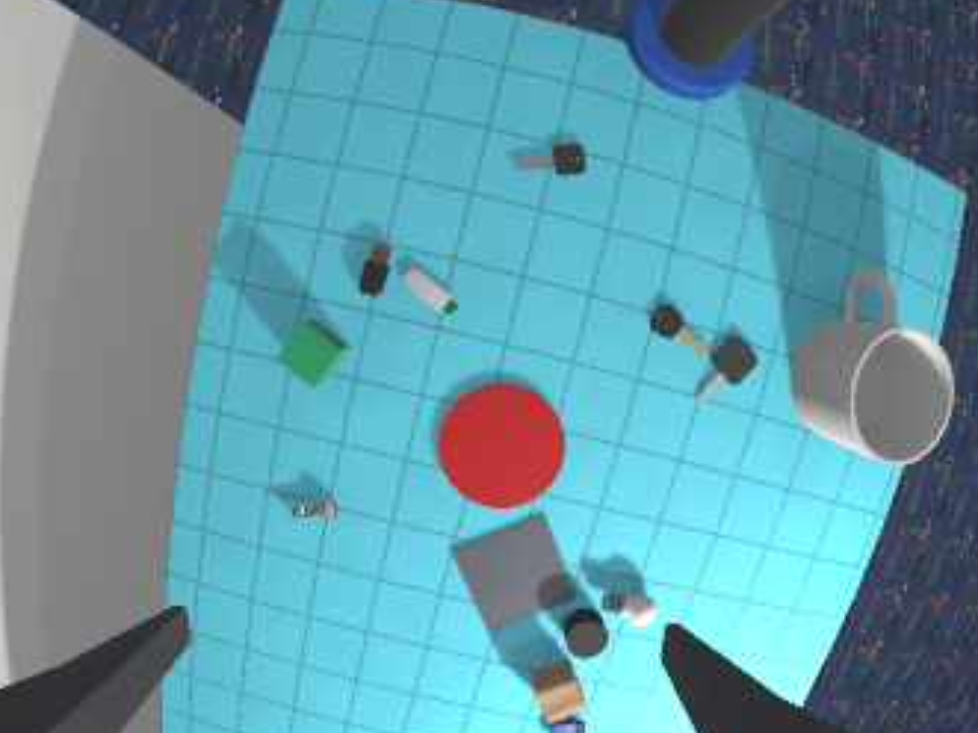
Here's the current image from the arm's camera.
> How far would my fingertips travel in a straight line to get to the tile at (x=515, y=574)? No need to be exact. Use a full sentence.
The gap between the jaw tips and the tile at (x=515, y=574) is about 0.32 m.
> In the left-right direction, how far is the key at (x=675, y=326) from the fingers? No need to be exact. Use a full sentence.
Laterally, the key at (x=675, y=326) lies away from the gripper tips by 0.15 m right.
> I need the approach-axis distance from the fingertips to the bulb at (x=630, y=607). No need to be exact. Use a full sentence.
Along where the gripper points, the separation between its tips and the bulb at (x=630, y=607) is 0.28 m.
